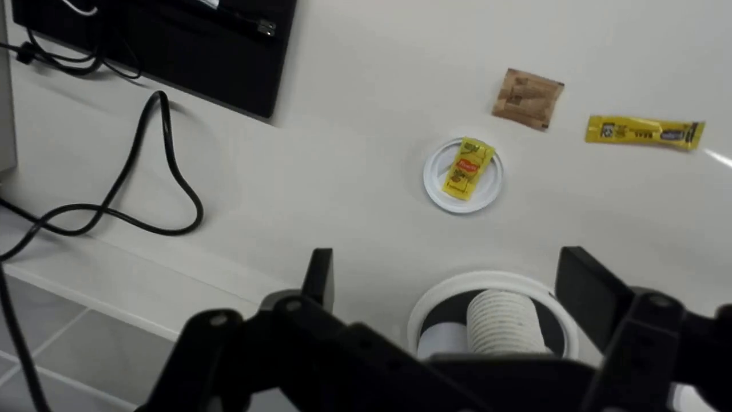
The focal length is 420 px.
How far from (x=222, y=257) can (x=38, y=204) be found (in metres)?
0.303

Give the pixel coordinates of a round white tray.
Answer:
[424, 309]

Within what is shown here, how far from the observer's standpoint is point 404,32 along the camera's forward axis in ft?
1.457

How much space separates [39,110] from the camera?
1.875 feet

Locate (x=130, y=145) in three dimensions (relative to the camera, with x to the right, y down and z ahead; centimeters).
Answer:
(-32.4, -8.7, 56.9)

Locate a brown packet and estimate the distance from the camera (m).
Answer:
(528, 99), 0.447 m

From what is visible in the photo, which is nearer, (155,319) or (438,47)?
(438,47)

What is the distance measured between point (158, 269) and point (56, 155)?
0.704 feet

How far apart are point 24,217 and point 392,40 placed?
621 millimetres

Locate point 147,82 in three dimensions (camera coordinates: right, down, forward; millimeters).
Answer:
(-277, -158, 523)

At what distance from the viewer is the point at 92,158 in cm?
59.1

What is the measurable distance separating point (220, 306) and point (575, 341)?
0.506 meters

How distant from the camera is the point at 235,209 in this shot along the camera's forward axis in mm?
582

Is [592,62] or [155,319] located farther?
[155,319]

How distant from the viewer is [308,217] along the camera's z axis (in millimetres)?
567

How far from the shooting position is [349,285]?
1.984 feet

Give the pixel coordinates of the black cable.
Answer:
(199, 210)

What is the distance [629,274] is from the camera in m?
0.515

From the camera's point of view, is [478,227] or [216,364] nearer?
[216,364]

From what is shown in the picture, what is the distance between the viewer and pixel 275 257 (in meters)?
0.608
